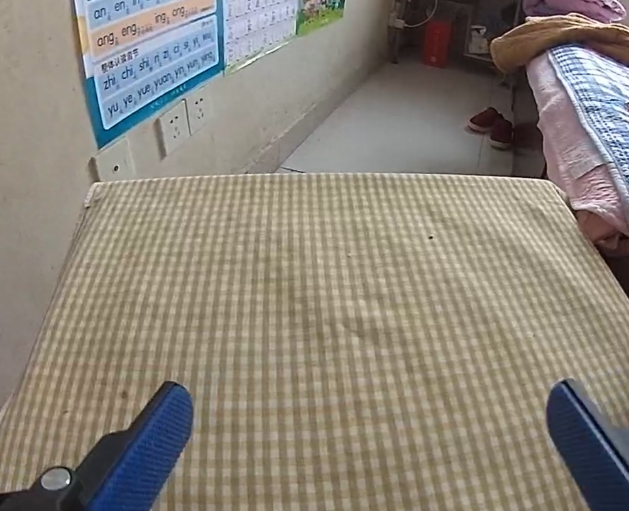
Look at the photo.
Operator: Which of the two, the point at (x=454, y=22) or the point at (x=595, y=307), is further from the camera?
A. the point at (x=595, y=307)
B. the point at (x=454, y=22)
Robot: B
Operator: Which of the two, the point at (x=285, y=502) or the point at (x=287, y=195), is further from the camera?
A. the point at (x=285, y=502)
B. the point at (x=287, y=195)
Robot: B
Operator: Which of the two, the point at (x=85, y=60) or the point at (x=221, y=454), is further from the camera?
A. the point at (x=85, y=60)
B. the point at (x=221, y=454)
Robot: A
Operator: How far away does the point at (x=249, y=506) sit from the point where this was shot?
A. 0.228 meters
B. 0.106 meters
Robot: A
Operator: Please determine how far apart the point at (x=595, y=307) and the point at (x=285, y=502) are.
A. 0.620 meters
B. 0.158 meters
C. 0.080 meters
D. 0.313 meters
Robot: D
